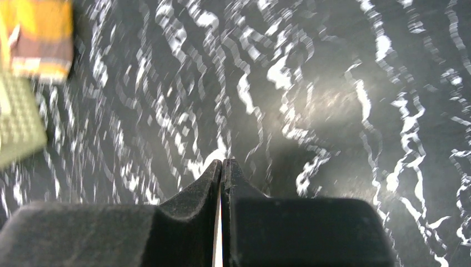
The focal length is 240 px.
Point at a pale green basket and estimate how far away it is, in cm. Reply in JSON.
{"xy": [23, 138], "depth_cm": 43.3}
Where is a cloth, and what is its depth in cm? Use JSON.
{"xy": [36, 44], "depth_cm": 42.1}
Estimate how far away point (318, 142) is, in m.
0.314
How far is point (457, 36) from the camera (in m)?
0.260
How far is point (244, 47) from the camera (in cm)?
33.8
